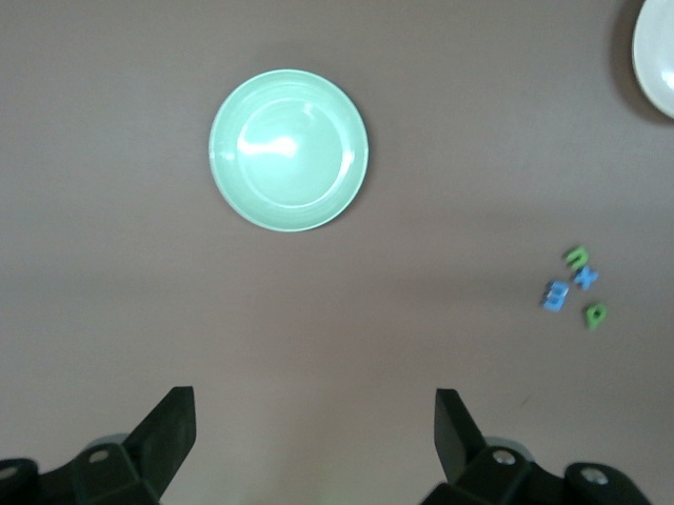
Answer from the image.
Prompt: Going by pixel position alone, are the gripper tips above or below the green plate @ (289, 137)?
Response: below

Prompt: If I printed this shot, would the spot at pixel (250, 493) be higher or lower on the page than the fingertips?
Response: lower

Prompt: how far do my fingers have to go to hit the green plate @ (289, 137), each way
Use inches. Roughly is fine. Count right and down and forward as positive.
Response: -2, -7, +15

